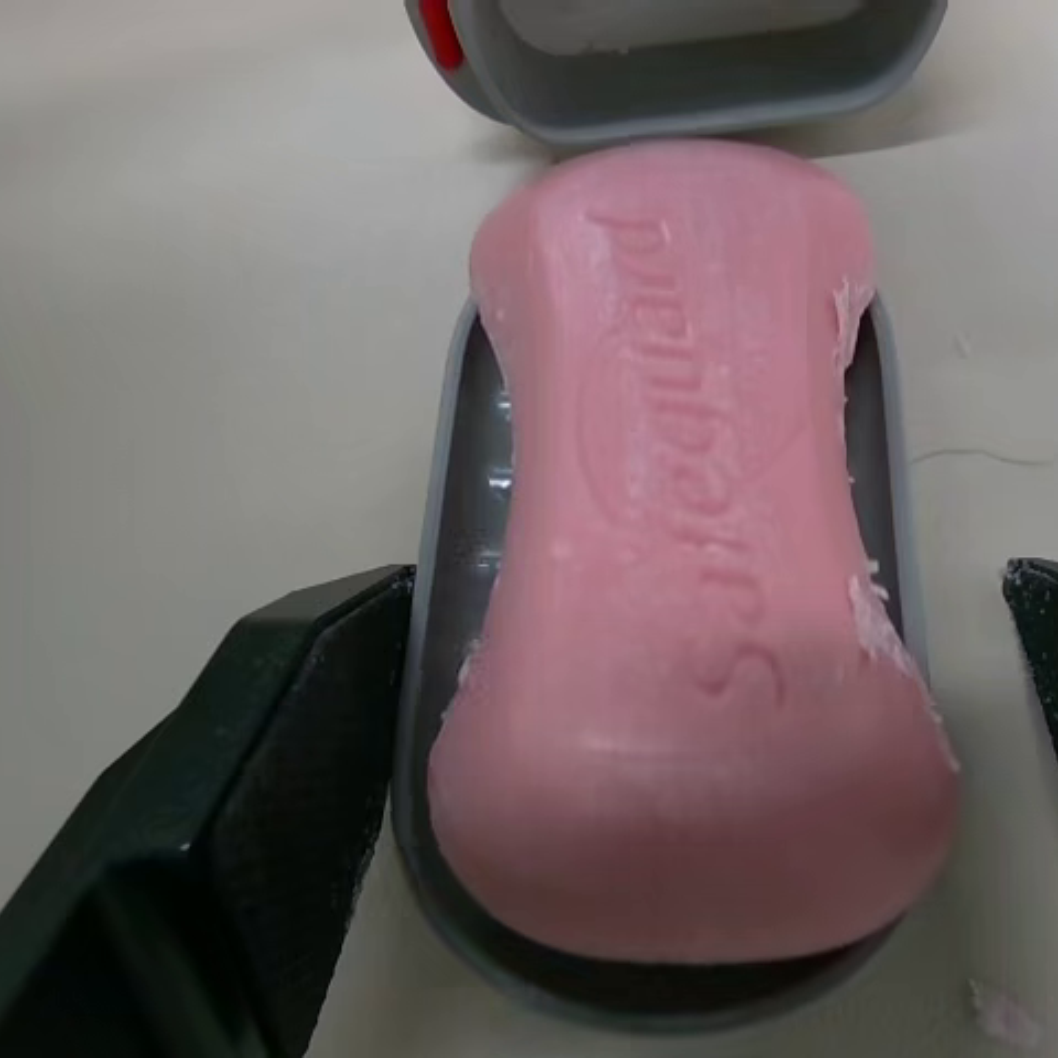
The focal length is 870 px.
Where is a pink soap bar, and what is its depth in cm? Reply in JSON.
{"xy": [686, 574], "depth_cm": 7.2}
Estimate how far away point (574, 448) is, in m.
0.080
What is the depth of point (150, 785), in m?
0.058
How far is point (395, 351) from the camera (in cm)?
11.5
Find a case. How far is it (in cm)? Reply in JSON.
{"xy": [887, 441], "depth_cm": 10.2}
